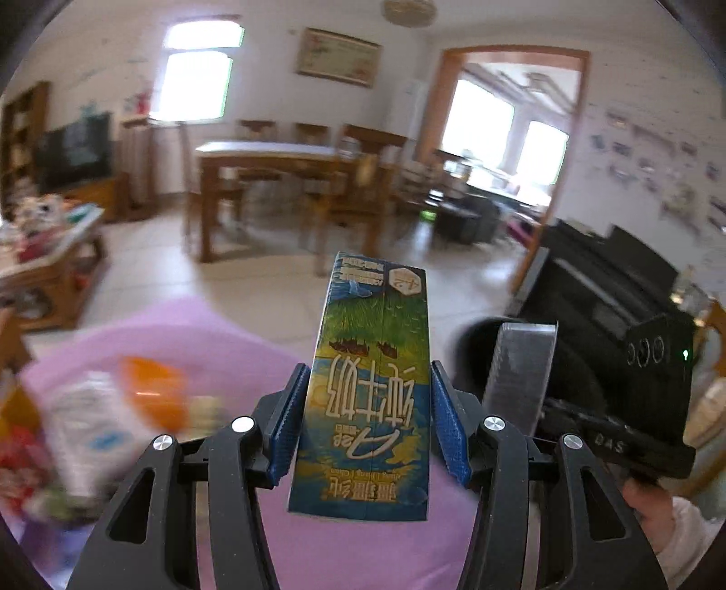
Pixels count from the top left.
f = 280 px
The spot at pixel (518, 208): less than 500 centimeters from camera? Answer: Yes
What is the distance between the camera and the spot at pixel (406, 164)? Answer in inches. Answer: Roughly 114.4 inches.
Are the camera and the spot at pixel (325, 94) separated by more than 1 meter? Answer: Yes
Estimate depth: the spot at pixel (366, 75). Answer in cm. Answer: Its depth is about 245.5 centimeters.
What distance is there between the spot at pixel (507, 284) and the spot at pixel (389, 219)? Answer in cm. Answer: My estimate is 141.5 centimeters.
